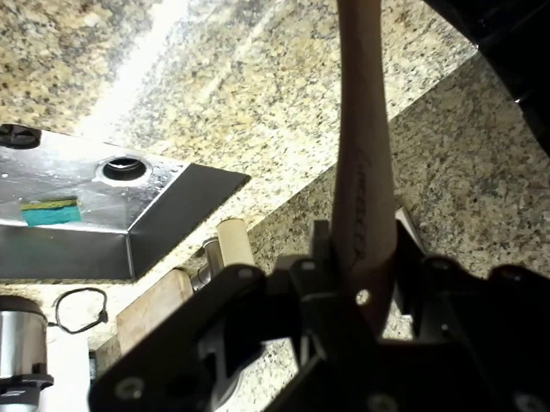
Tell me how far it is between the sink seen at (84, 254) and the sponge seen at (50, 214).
The distance from the sink seen at (84, 254) to the sponge seen at (50, 214) is 145 millimeters.
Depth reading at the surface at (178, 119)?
The range from the camera to the surface at (178, 119) is 584 millimeters.
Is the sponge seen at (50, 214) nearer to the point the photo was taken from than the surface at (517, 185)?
No
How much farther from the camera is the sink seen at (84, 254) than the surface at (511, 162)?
The depth gap between the surface at (511, 162) and the farther sink seen at (84, 254) is 503 millimeters.
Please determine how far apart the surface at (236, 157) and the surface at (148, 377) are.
Measured in 3D, the distance from the surface at (236, 157) to the surface at (148, 377) is 627 millimeters.
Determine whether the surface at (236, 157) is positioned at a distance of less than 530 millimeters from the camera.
No
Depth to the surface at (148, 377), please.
The distance from the camera to the surface at (148, 377) is 83 millimeters.
